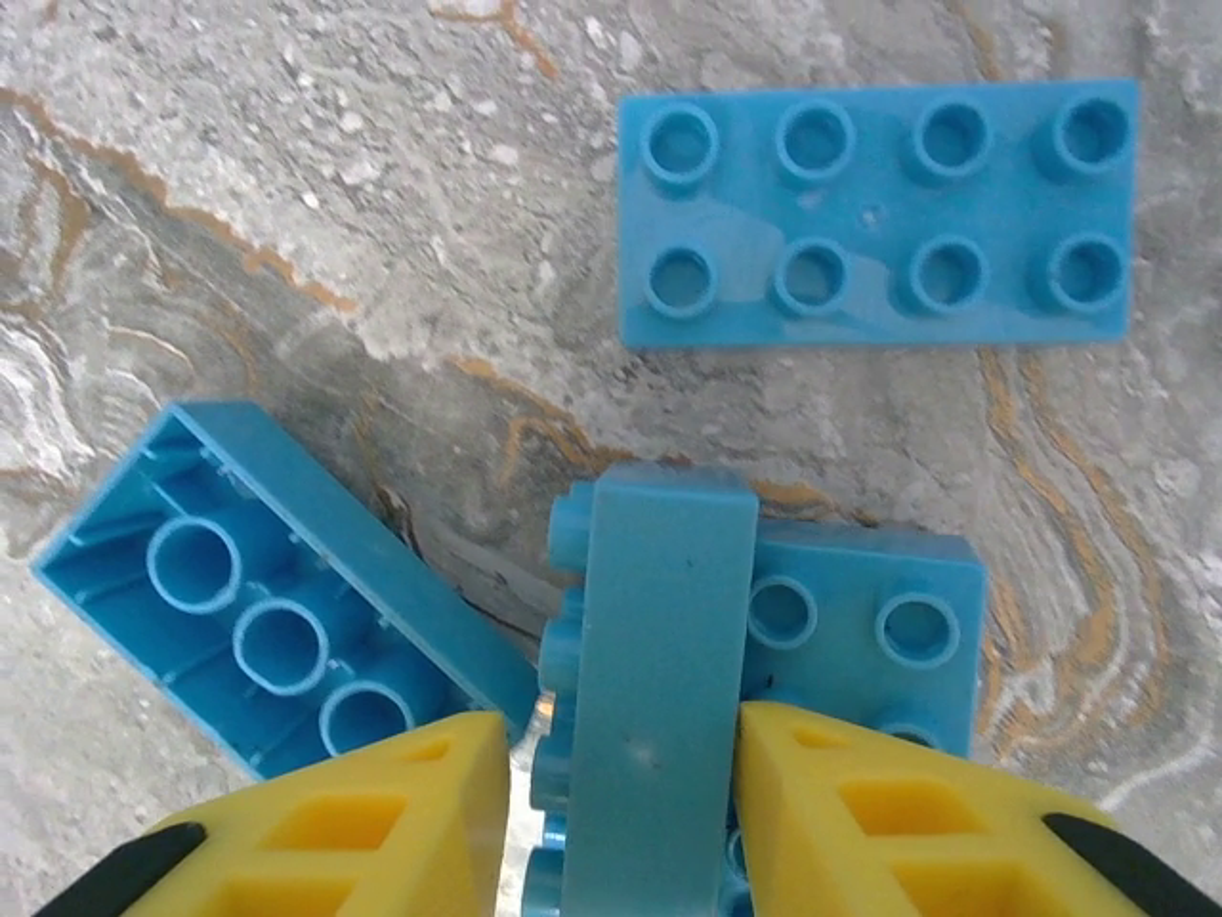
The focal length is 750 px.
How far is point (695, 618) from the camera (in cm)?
8.4
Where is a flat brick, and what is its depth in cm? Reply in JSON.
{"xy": [898, 621], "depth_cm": 9.6}
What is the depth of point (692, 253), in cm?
9.0
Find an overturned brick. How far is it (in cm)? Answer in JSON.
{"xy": [268, 612], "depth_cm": 10.0}
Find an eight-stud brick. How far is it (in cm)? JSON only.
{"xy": [879, 211], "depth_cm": 9.2}
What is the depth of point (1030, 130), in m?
0.090
